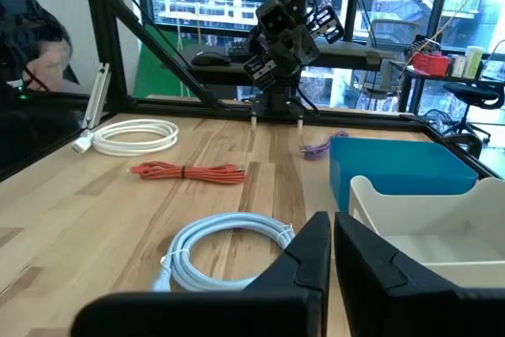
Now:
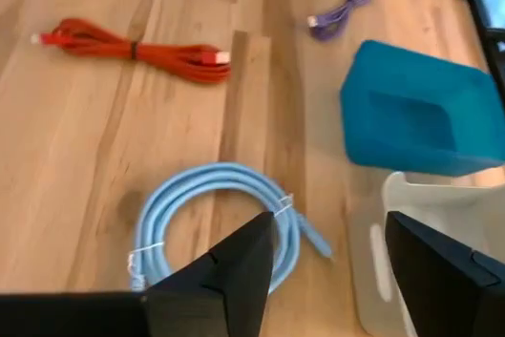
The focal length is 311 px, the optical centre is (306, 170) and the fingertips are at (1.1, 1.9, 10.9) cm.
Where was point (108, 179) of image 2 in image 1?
[155, 230]
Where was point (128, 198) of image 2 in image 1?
[167, 239]
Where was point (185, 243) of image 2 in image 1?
[207, 262]
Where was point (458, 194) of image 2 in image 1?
[437, 202]
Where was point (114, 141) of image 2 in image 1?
[162, 214]
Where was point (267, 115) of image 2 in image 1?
[273, 195]
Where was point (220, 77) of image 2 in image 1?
[239, 180]
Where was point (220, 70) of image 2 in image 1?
[238, 174]
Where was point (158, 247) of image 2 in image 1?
[185, 253]
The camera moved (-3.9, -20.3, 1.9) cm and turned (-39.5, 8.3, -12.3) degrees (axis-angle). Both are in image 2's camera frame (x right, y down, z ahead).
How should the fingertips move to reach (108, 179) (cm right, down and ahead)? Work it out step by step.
Same point in image 1: (155, 230)
Lens distortion: small
Corrected for the turn = (155, 230) rotated by (39.5, -8.3, 12.3) degrees = (76, -57)
Shift in y = -57 - 179 = -236 px
Pixels from centre = -57 - 170 = -227 px
Depth = (focal length × move down - pixels from centre × move ahead) / shift = (311 × (-20.3) - (-227) × 1.9) / (-236) = (-6313.3 - (-431.3)) / (-236) = -5882 / (-236) = 24.9 cm
Right of the camera = (x - centre x) × depth / focal length = (108 - 306) × 24.9 / 311 = -15.9 cm
Down from the camera = (y - centre y) × depth / focal length = (179 - 170) × 24.9 / 311 = 0.7 cm
From the fingertips = (right, down, depth) - fingertips = (-15.9, 0.7, 24.9) - (1.1, 1.9, 10.9) = (-17.0, -1.2, 14.0) cm
Would closing now pinch that exact spot? no
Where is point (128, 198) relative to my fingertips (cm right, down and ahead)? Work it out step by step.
Same point in image 1: (167, 239)
Lens distortion: small
Corrected for the turn = (167, 239) rotated by (39.5, -8.3, 12.3) degrees = (95, -39)
Shift in y = -39 - 198 = -237 px
Pixels from centre = -39 - 170 = -209 px
Depth = (focal length × move down - pixels from centre × move ahead) / shift = (311 × (-20.3) - (-209) × 1.9) / (-237) = (-6313.3 - (-397.1)) / (-237) = -5916.2 / (-237) = 25.0 cm
Right of the camera ≈ -14.5 cm
Down from the camera ≈ 2.2 cm
From the fingertips = (right, down, depth) - fingertips = (-14.5, 2.2, 25.0) - (1.1, 1.9, 10.9) = (-15.6, 0.3, 14.1) cm
Would closing now pinch that exact spot? no
